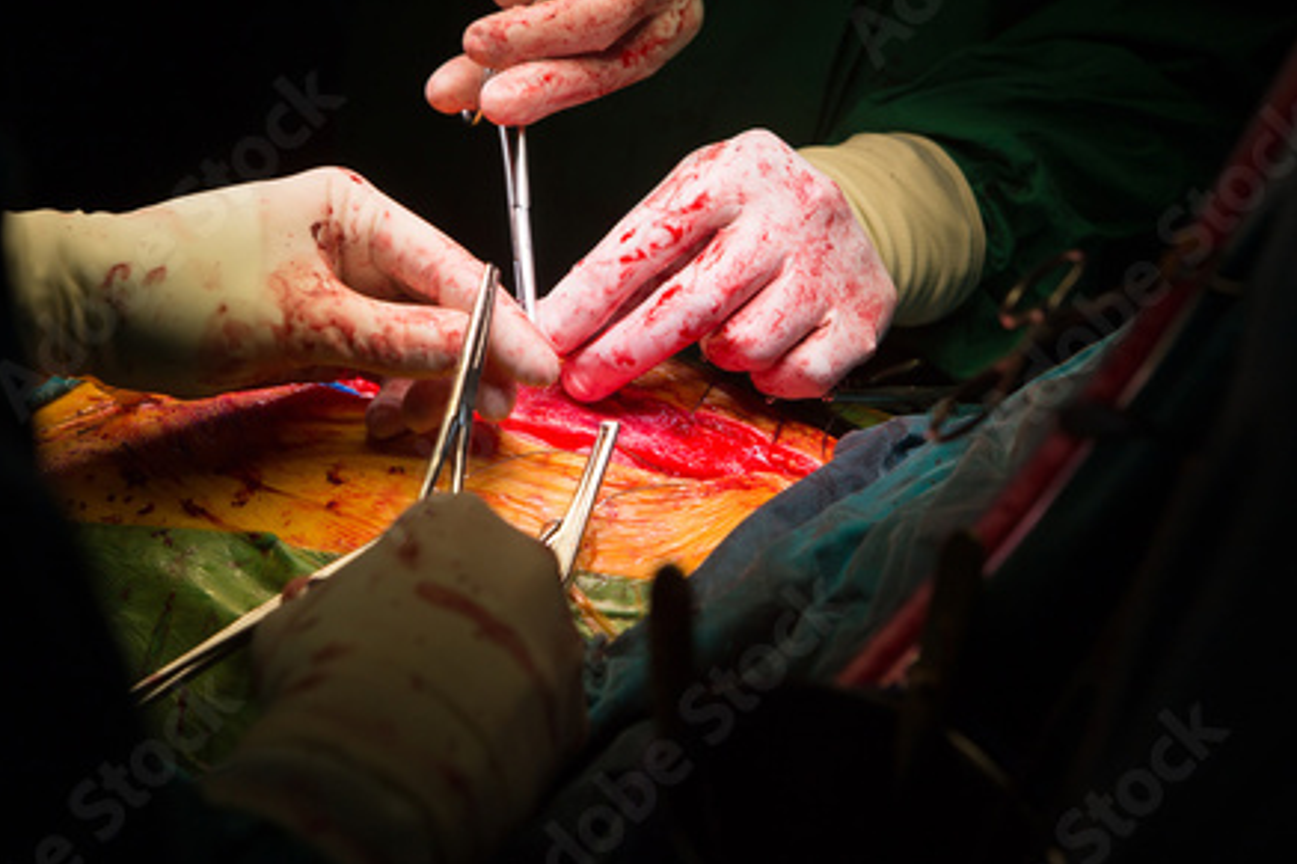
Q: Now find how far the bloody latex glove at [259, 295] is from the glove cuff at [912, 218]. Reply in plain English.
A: About 11.2 in apart.
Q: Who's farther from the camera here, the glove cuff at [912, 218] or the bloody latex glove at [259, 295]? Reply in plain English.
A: The glove cuff lies farther out.
